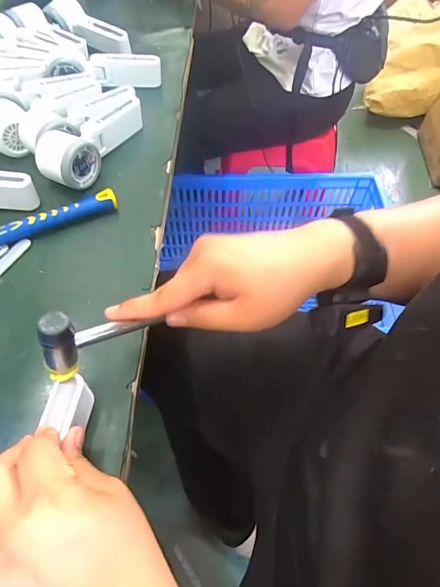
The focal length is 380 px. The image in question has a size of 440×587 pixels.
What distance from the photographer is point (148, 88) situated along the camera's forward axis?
0.59 metres

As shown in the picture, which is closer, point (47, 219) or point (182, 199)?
point (47, 219)

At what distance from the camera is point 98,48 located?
2.132ft

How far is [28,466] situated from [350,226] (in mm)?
286

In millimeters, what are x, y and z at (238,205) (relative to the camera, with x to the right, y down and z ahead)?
(53, -256, 1106)

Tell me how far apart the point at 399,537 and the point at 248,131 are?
0.84m

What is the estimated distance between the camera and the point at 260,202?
1124 millimetres

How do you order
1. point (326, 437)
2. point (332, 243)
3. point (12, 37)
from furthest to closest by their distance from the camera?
point (12, 37)
point (326, 437)
point (332, 243)

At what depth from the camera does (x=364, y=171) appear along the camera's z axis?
5.293 ft

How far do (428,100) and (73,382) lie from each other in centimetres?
185.6

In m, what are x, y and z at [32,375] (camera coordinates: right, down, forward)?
(-0.168, 0.073, 0.339)

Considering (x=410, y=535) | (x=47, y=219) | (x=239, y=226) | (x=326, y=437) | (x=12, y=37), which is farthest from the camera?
(x=239, y=226)

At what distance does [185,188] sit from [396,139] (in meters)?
1.32

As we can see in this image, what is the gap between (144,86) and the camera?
0.59 m

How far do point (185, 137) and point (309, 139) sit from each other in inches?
12.85

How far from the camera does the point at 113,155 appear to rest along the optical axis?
0.50 m

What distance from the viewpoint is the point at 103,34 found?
62.5 cm

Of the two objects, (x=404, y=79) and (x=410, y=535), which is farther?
(x=404, y=79)

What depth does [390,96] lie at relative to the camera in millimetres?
1599

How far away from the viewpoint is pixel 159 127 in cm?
56.5

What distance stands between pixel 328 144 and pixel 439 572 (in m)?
0.97

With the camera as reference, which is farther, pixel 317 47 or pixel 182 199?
pixel 182 199

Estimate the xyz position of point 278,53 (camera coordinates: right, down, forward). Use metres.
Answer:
(0.129, -0.535, 0.839)
